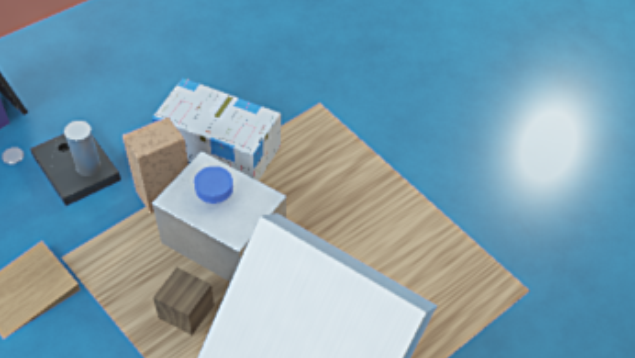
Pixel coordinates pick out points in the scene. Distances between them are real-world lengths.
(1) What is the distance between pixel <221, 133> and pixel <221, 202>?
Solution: 0.088 metres
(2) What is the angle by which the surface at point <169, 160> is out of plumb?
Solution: 0 degrees
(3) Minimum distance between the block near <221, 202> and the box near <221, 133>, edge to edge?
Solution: 0.024 metres
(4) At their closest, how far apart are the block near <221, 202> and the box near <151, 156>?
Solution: 0.009 metres
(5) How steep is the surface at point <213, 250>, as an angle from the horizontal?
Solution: 90 degrees
